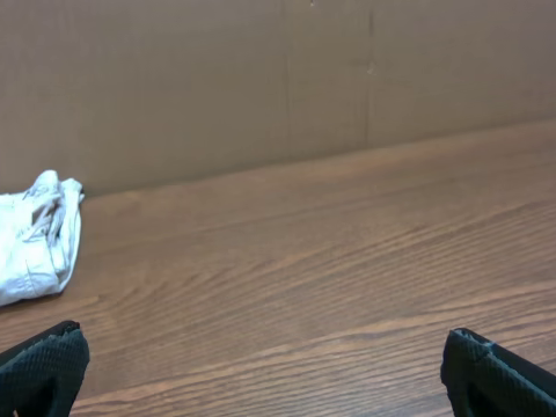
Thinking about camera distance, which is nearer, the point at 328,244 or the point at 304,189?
the point at 328,244

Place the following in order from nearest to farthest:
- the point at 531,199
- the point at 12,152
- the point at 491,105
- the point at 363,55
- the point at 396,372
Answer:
the point at 396,372 → the point at 531,199 → the point at 12,152 → the point at 363,55 → the point at 491,105

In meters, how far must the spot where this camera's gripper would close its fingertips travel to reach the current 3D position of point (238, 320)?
0.252

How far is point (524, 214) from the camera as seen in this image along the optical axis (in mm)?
453

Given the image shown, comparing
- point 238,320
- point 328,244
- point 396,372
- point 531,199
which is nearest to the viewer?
point 396,372

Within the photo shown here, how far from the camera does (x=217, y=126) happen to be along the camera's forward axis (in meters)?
0.585

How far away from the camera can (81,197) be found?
56.1 cm

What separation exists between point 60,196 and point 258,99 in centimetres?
31.4

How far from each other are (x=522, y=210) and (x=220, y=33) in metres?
0.458

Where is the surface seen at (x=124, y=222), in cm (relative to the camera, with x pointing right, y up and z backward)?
(-20.7, -1.9, -50.0)

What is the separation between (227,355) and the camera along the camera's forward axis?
30.3 centimetres

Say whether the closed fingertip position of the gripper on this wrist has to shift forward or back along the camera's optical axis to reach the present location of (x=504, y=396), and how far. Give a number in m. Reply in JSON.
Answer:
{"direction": "back", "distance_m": 0.021}

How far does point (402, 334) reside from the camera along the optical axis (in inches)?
12.25

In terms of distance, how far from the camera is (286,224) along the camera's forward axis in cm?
47.1

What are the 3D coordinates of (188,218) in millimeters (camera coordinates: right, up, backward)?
(-120, -13, -501)

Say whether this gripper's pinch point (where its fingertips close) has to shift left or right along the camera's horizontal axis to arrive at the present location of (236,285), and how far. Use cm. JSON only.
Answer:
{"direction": "left", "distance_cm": 3.8}

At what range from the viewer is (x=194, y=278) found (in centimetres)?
39.0

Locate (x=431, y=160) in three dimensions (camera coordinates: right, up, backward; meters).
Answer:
(0.246, 0.077, -0.610)

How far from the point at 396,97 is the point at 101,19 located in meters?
0.467

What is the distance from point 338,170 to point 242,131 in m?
0.165

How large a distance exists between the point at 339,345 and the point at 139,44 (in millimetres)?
457

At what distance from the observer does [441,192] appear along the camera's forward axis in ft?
1.691

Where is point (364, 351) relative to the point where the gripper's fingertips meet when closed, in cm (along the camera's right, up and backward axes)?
(7.2, -7.9, -20.3)

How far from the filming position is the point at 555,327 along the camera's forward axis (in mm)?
308

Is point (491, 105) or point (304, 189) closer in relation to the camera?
point (304, 189)

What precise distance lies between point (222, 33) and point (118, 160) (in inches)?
9.62

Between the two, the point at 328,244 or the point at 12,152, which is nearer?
the point at 328,244
